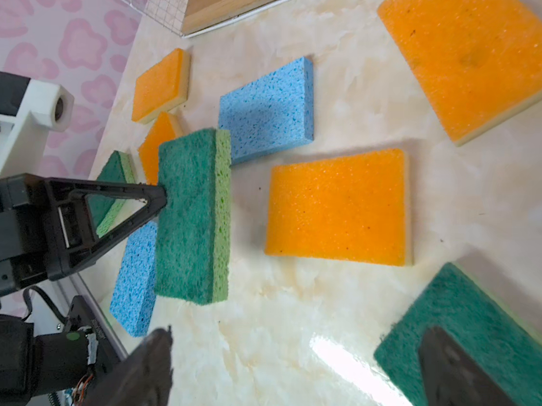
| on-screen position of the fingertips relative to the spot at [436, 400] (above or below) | above |
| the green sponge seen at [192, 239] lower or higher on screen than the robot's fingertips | higher |
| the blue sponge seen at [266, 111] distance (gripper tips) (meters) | 0.237 |
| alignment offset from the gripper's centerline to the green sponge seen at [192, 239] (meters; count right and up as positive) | [-0.071, -0.064] |
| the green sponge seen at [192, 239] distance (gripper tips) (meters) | 0.156 |
